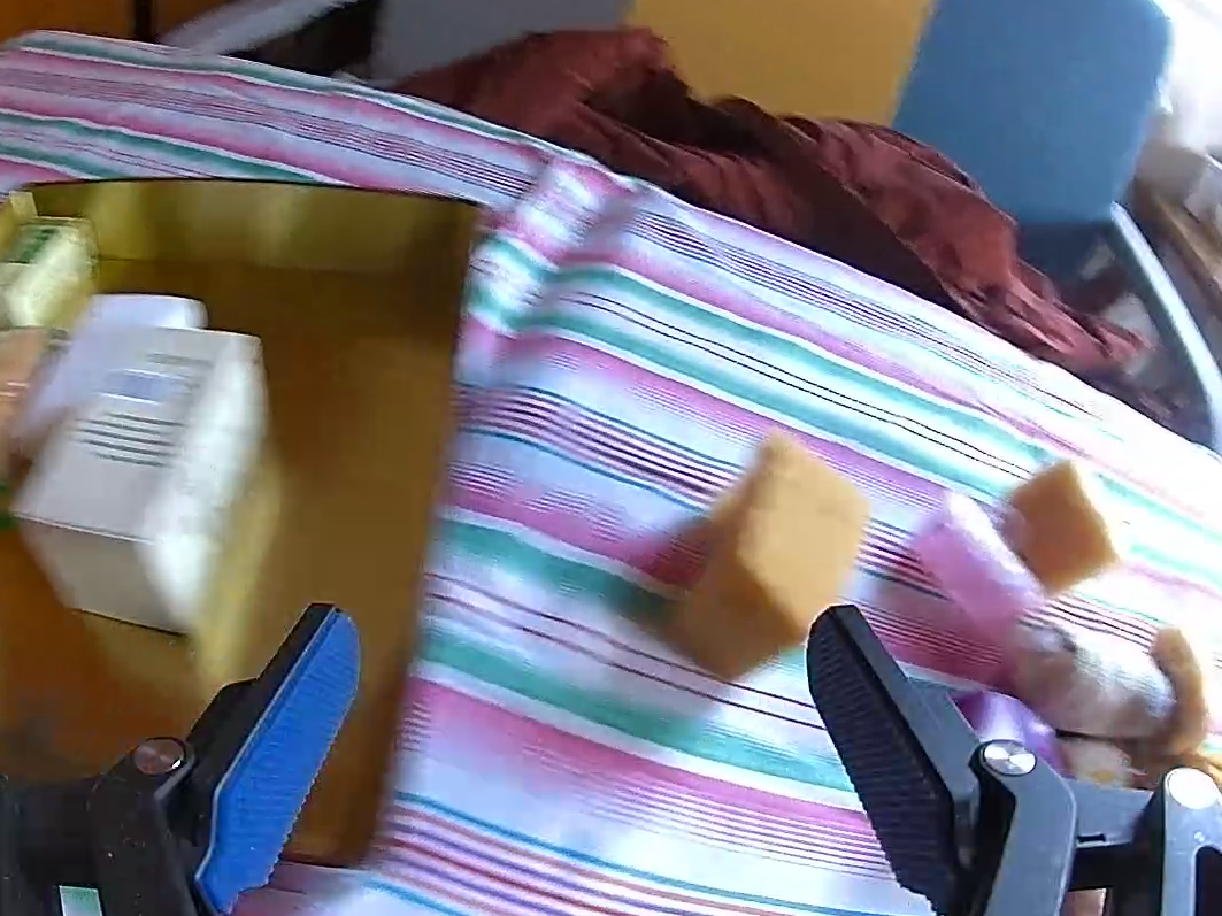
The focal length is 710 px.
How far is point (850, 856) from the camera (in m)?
0.202
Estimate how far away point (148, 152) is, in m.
0.415
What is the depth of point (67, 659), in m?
0.191
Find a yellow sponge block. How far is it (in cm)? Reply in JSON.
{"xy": [791, 525], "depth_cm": 23.0}
